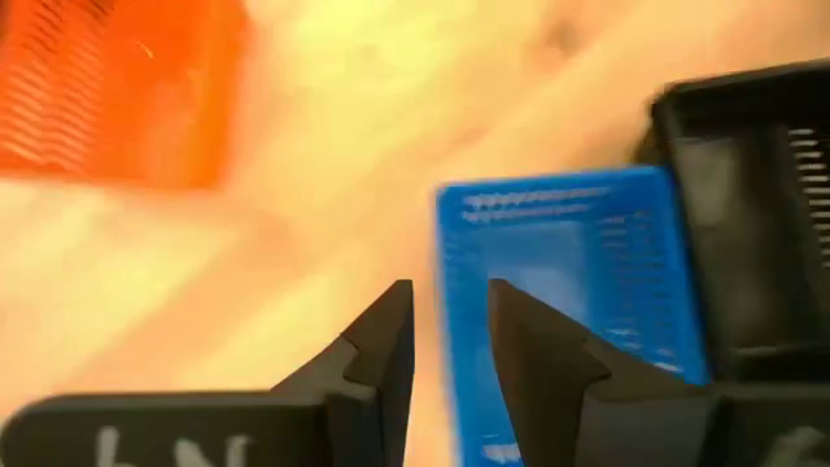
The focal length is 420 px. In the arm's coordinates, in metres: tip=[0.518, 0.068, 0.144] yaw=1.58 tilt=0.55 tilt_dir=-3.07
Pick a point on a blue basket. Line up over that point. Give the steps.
Blue basket: pixel (569, 299)
Going straight down, the gripper lands at: (443, 309)
Error right in the picture ≈ 0.075 m
Error up in the picture ≈ 0.007 m
Picture right, in the arm's axes = (cos(yaw), sin(yaw)) = (cos(1.58), sin(1.58)) = (-0.009, 1.000)
Picture up, in the arm's axes = (-sin(yaw), cos(yaw)) = (-1.000, -0.009)
Move = error right × picture right + error up × picture up = 0.075 × (-0.009, 1.000) + 0.007 × (-1.000, -0.009) = (-0.008, 0.075) m
New position = tip + move = (0.518, 0.068) + (-0.008, 0.075) = (0.510, 0.143) m
Distance to move = √((-0.008)² + 0.075²) = 0.075 m
Already lined up (within 0.02 m)? 0.075 ≥ 0.02, so no
